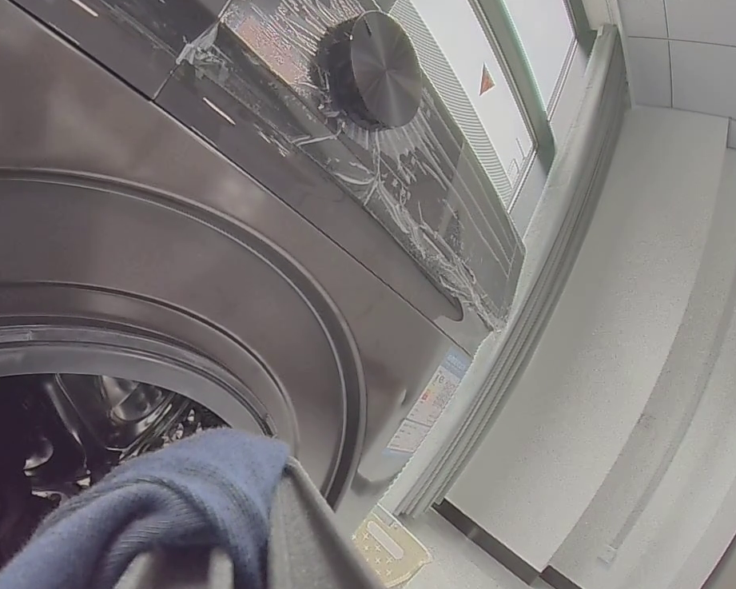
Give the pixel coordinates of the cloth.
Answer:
(115, 559)

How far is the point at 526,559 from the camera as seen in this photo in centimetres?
207.4

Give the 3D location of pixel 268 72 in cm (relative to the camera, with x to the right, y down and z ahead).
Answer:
(-3.8, -9.2, 15.3)

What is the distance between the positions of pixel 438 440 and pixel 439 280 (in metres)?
1.80

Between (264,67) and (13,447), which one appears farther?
(13,447)

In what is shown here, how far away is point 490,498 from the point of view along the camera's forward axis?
2.26 m

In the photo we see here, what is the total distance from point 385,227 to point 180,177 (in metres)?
0.13

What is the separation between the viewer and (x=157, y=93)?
129 mm

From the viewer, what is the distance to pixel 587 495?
2067 millimetres

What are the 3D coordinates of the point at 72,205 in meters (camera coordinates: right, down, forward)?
(-0.111, -0.032, 0.127)

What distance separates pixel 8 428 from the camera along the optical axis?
36.3 cm

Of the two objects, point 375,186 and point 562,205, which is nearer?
point 375,186

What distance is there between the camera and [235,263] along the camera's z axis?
0.634 ft

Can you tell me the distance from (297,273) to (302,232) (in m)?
0.02

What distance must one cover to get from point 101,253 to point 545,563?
260.7 centimetres

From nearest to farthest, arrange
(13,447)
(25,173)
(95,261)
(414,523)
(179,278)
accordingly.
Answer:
(25,173) → (95,261) → (179,278) → (13,447) → (414,523)

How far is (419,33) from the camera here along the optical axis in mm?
1283

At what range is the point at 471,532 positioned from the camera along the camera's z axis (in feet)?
7.34
